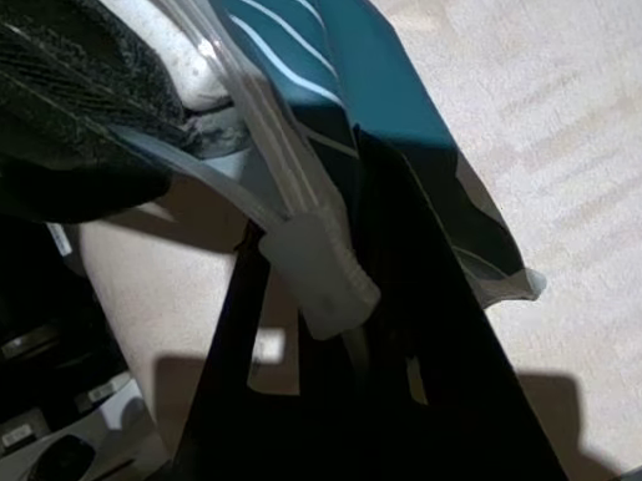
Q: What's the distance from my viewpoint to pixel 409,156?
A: Around 123mm.
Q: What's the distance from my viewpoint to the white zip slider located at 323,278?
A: Around 85mm.
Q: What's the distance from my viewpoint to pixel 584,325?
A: Around 224mm.
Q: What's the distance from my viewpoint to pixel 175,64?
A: Around 84mm.
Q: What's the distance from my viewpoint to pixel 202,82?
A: Around 85mm.
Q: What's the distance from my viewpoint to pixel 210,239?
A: Around 230mm.
